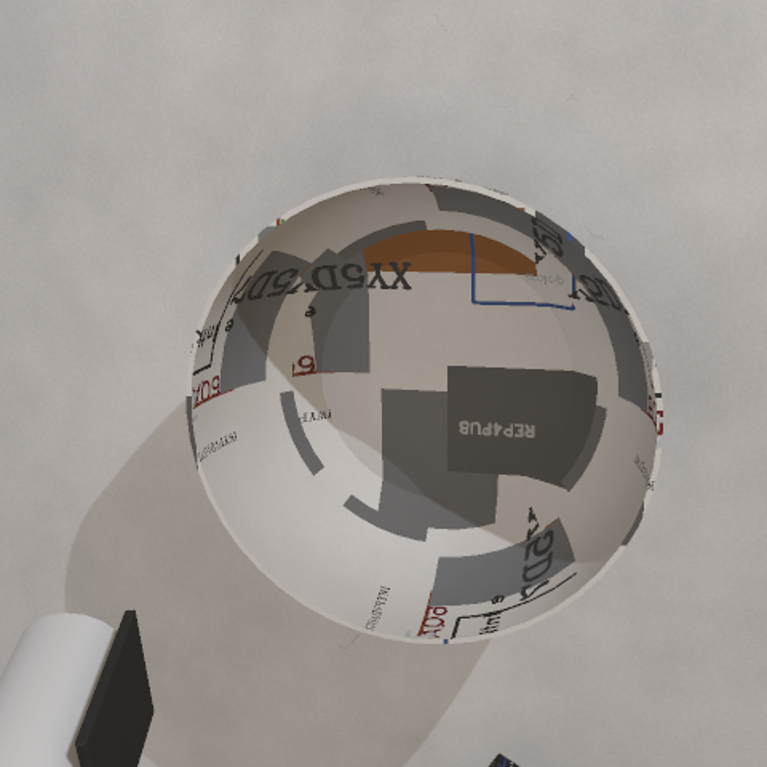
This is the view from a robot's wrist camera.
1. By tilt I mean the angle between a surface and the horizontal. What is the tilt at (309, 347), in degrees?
43
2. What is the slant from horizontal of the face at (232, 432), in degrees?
73
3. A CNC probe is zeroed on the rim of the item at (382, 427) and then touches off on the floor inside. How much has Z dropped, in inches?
1.6
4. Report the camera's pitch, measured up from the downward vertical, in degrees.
19
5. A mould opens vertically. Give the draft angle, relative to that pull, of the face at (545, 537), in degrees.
32
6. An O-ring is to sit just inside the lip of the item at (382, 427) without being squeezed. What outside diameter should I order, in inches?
4.2
